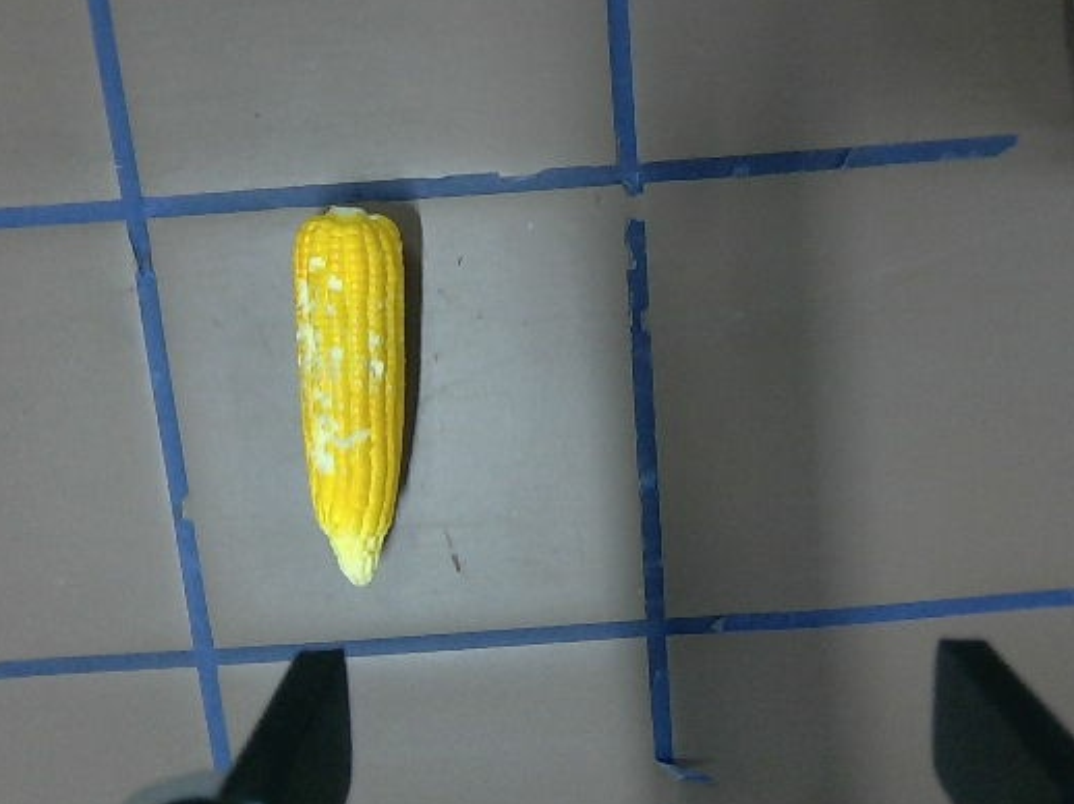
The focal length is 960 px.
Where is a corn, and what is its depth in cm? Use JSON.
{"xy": [349, 247], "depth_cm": 42.1}
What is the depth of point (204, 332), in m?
0.471
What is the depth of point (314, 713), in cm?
12.7
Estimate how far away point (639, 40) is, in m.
0.442
